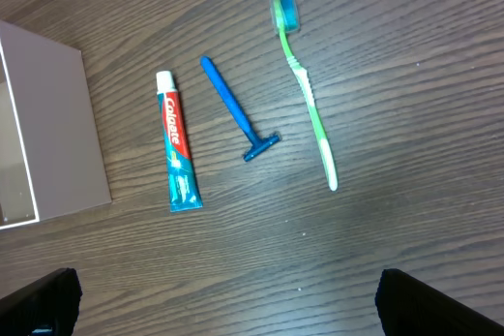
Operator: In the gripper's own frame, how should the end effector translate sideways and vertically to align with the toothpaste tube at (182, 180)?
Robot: Left 0.04 m, down 0.07 m
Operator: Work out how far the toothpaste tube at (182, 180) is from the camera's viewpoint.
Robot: About 0.33 m
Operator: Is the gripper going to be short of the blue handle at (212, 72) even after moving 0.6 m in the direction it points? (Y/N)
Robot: N
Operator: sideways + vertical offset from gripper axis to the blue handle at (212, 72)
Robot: Left 0.01 m, up 0.03 m
